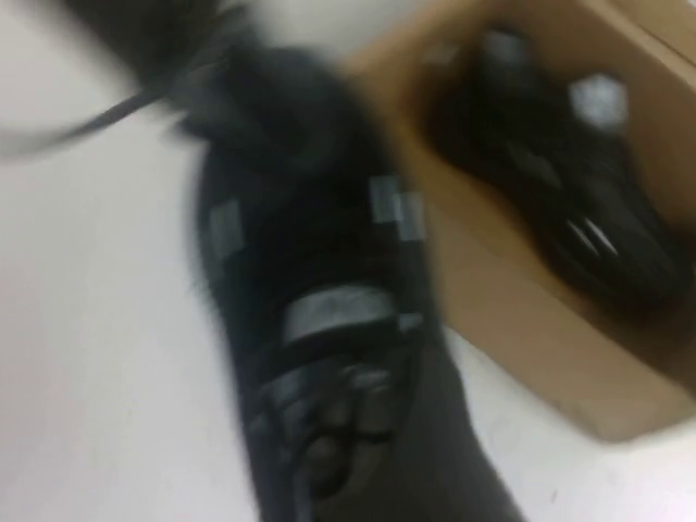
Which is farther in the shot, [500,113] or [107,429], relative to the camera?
[500,113]

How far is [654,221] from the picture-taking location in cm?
49.6

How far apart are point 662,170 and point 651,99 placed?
0.065m

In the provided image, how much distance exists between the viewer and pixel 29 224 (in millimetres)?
488

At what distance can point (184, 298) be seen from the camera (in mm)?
481

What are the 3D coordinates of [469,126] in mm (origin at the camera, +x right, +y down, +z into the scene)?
(105, -114, 527)

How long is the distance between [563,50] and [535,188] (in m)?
0.114

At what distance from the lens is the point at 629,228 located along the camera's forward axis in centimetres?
49.0

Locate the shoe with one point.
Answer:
[317, 284]

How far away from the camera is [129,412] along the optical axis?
1.455ft

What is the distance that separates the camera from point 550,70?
53.4 cm

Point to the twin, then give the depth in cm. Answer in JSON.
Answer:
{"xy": [566, 184], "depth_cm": 49.6}

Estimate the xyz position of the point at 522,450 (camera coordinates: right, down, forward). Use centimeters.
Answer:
(13.0, 12.9, 46.6)

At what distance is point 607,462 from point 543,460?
0.047 meters

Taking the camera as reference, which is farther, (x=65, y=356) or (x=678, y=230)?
(x=678, y=230)

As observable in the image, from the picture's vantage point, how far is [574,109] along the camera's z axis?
483mm

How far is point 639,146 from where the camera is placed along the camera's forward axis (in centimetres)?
53.9

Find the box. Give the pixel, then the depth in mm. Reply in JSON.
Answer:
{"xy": [522, 314], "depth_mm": 440}

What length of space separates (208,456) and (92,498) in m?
0.075
